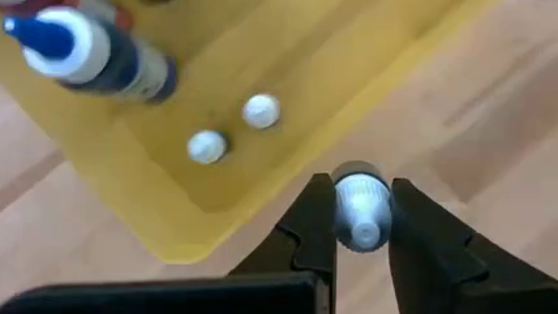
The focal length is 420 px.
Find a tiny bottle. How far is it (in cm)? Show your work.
Location: (78, 51)
Edge pixels: (75, 91), (103, 22)
Apparent size = √((103 − 75)² + (91 − 22)²) = 74 px
Physical size ≈ 3.1 cm
Depth = focal length × physical size ÷ apparent size = 420 × 3.1 ÷ 74 = 17.6 cm
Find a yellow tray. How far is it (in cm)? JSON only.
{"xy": [304, 21], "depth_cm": 26.4}
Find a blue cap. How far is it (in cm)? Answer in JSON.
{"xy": [43, 37], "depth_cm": 14.9}
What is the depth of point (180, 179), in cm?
25.8
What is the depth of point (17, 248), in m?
0.25
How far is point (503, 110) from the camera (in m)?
0.27
